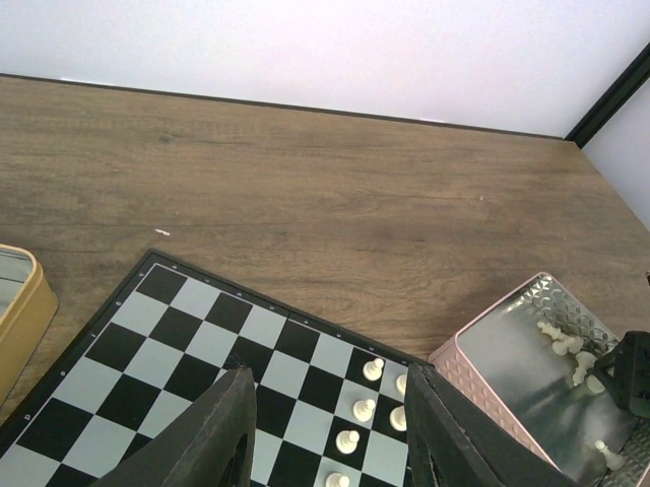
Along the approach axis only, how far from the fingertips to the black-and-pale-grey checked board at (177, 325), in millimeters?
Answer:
~195 millimeters
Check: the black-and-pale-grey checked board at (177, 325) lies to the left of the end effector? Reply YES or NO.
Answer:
YES
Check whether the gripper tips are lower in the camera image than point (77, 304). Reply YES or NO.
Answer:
YES
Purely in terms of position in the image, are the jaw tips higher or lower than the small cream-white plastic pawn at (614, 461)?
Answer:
higher
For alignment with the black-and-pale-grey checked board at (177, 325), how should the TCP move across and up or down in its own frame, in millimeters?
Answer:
left: 125 millimeters, then down: 123 millimeters
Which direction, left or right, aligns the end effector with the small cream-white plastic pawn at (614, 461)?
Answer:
right
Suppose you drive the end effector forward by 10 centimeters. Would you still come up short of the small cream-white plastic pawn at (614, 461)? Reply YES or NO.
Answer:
YES
